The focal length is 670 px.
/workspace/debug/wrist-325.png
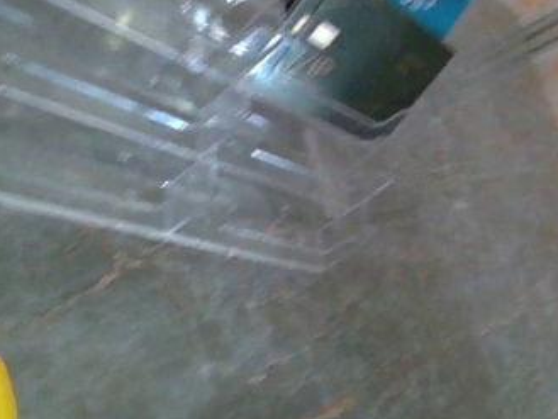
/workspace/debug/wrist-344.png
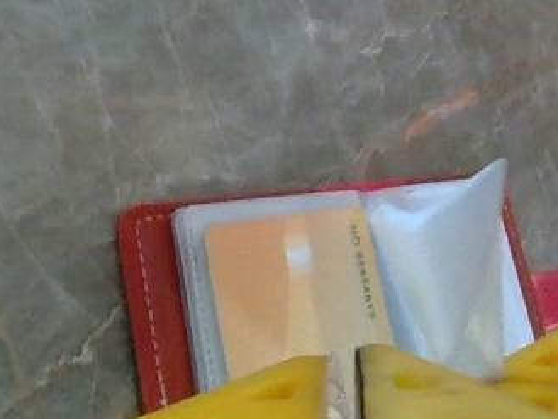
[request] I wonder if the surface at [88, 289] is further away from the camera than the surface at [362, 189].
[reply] No.
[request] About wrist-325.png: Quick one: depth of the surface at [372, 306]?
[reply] 0.365 m or so.
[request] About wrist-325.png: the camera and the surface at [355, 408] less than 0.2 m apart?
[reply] No.
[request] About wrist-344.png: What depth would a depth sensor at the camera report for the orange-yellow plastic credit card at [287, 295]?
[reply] Estimated at 0.158 m.
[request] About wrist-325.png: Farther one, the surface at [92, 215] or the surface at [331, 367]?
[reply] The surface at [331, 367] sits farther back.
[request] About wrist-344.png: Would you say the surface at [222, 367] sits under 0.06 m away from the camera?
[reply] No.
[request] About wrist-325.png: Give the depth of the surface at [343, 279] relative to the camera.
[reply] I'd estimate 0.353 m.
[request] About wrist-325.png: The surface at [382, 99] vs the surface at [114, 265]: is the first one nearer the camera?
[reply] No.
